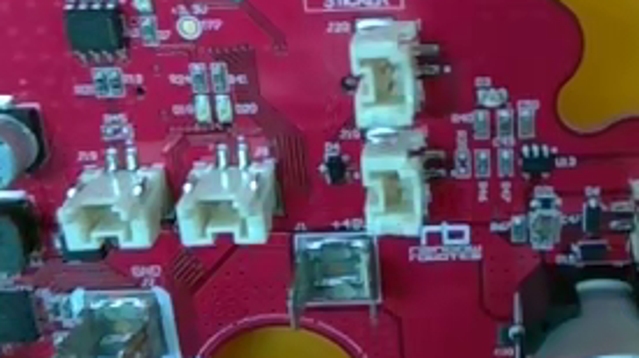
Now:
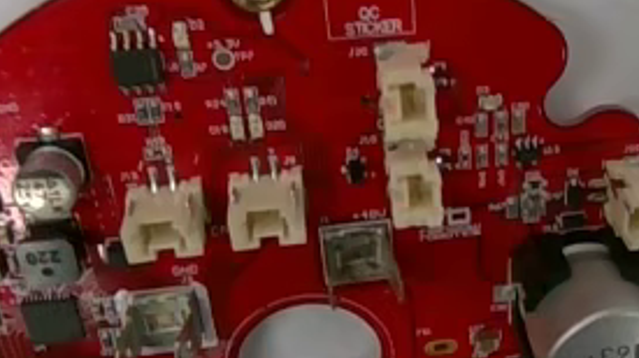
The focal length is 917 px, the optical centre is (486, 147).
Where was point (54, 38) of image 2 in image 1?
moved
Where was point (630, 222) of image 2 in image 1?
moved
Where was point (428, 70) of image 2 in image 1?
moved
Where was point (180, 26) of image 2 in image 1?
moved
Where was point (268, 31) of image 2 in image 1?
moved
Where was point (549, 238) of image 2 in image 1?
moved
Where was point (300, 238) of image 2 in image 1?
moved
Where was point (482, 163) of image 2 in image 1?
moved
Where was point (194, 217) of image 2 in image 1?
moved
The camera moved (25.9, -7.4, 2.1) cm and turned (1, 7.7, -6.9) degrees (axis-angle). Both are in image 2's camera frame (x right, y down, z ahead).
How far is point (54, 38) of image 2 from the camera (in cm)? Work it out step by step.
In image 1: it moved, so can't triangulate
Estimated depth: about 9.2 cm
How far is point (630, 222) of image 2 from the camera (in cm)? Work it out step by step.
In image 1: it moved, so can't triangulate
Estimated depth: about 10.9 cm
